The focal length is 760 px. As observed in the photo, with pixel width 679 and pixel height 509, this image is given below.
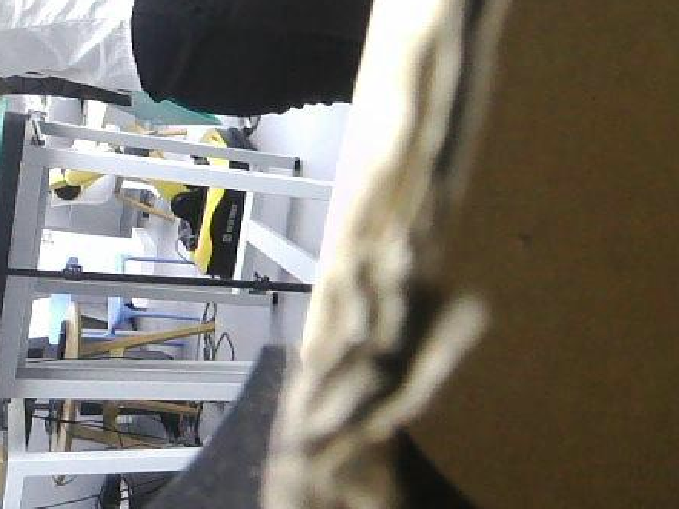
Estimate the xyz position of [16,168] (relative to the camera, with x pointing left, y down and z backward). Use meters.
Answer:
(0.632, -0.168, -1.459)

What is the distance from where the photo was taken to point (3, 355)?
1660 mm

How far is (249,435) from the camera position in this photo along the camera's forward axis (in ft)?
0.296

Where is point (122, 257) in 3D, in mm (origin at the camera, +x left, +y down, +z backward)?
(1123, 16, -3893)

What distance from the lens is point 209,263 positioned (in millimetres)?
2872

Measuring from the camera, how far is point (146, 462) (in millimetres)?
1866

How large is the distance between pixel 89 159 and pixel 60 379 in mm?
559

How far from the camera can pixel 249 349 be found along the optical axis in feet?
9.391

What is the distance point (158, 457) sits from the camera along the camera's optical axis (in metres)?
1.880

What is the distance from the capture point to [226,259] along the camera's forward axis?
2.839 m

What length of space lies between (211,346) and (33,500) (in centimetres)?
134.0

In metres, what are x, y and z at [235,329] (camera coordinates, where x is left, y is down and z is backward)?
(0.411, 0.298, -3.019)

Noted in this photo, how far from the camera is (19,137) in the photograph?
1.460 m

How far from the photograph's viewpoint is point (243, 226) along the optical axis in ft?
8.860
